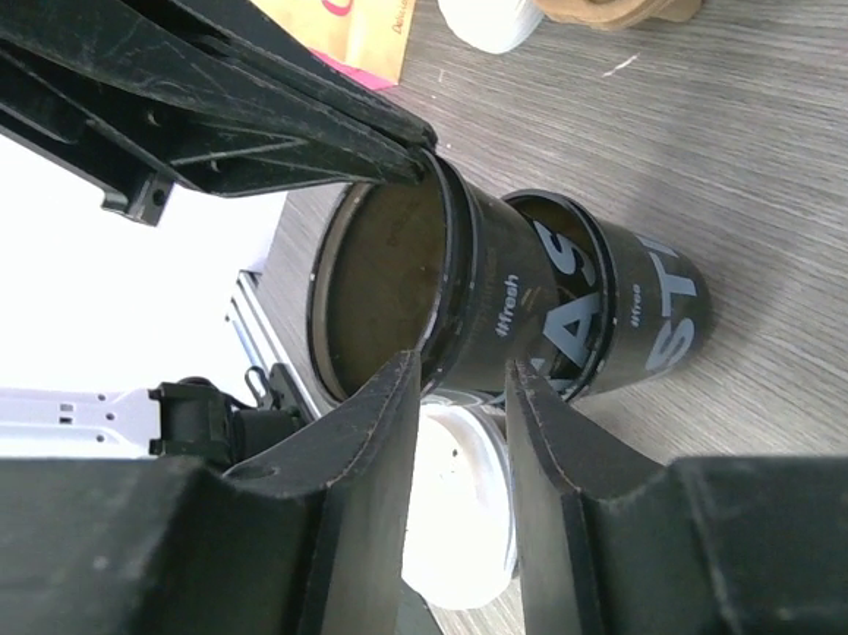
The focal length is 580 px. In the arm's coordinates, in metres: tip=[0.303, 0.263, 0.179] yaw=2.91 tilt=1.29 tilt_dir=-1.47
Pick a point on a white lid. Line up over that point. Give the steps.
White lid: at (460, 549)
Where the gripper would land: (742, 408)
Gap right in the picture ≈ -0.081 m
Gap up in the picture ≈ -0.058 m
Picture right, in the arm's axes = (cos(yaw), sin(yaw)) = (cos(2.91), sin(2.91)) = (-0.973, 0.230)
Picture up, in the arm's axes = (-sin(yaw), cos(yaw)) = (-0.230, -0.973)
Move = gap right × picture right + gap up × picture up = -0.081 × (-0.973, 0.230) + (-0.058) × (-0.230, -0.973) = (0.092, 0.038) m
New position = tip + move = (0.303, 0.263) + (0.092, 0.038) = (0.395, 0.301) m
Distance to move = √(0.092² + 0.038²) = 0.100 m
Lined up before moving (within 0.02 m)? 0.100 ≥ 0.02, so no
